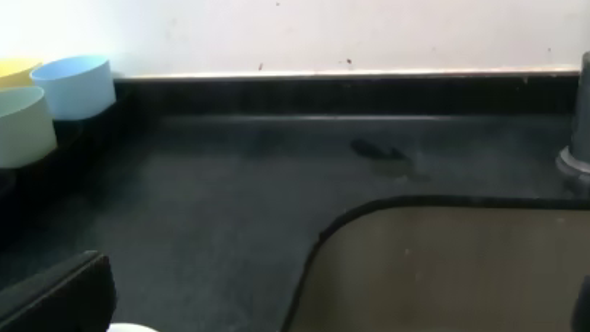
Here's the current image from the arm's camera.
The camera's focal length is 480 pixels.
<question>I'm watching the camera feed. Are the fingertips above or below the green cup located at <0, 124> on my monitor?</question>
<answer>below</answer>
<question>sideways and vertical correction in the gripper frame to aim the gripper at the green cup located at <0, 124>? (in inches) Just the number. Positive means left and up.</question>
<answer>11.4, -4.4</answer>
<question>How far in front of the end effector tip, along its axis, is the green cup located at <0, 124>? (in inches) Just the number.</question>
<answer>10.6</answer>
